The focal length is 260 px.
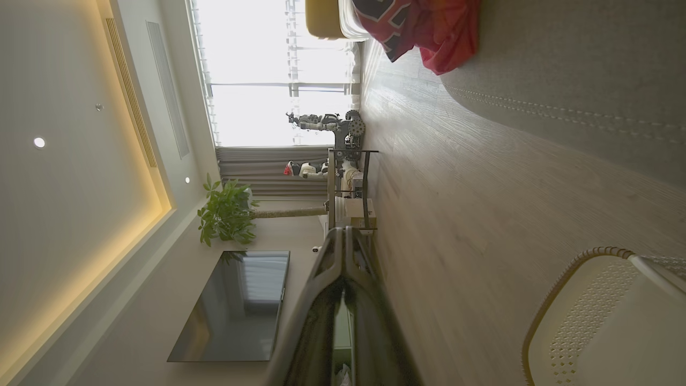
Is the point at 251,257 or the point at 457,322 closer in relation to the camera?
the point at 457,322

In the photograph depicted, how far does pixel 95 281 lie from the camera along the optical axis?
2371 millimetres

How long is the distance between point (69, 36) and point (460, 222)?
11.560ft

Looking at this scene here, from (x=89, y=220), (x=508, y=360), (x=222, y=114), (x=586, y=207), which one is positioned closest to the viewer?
(x=586, y=207)

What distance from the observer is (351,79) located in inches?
141.07

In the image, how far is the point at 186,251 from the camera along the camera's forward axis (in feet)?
10.893

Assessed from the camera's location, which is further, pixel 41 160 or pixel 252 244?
pixel 252 244

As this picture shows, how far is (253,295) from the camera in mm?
2543

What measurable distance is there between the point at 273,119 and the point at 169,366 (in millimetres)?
3115

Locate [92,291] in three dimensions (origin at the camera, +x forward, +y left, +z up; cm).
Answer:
(221.6, 213.2, -84.8)

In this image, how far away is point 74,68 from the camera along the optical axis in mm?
2340

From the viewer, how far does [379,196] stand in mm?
2443

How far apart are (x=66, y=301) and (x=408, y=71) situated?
10.721 feet

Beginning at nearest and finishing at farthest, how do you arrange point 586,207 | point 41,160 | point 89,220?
1. point 586,207
2. point 41,160
3. point 89,220

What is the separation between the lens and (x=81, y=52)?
2413mm

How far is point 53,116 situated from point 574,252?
3414mm

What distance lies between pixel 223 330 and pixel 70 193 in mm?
1819

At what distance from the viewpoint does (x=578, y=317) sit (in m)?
0.387

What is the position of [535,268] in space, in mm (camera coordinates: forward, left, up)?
(623, -461, -179)

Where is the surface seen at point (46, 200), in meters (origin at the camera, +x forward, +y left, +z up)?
(2.077, 2.400, -0.058)

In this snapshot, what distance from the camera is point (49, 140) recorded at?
2114 mm

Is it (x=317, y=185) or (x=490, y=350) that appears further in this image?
(x=317, y=185)

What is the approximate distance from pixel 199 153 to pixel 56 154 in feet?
6.409
